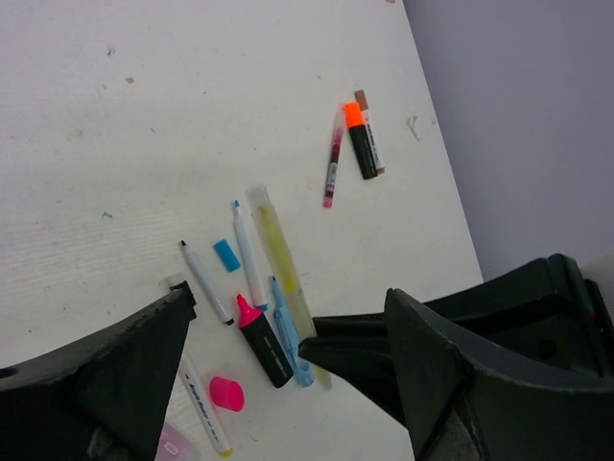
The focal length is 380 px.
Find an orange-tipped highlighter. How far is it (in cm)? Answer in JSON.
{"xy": [360, 144], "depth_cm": 50.5}
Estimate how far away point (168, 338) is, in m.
0.120
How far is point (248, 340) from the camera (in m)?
0.348
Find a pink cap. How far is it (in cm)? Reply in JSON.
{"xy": [227, 392], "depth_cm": 30.4}
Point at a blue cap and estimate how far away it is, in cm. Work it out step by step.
Location: (226, 254)
Endpoints: (218, 241), (235, 270)
Size in the image = sqrt((235 - 218)^2 + (270 - 241)^2) = 34 px
Actual size ≈ 3.2 cm
Distance = focal length * actual size / size in the image = 380 * 3.2 / 34 = 35.8 cm
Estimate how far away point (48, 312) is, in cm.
26.0
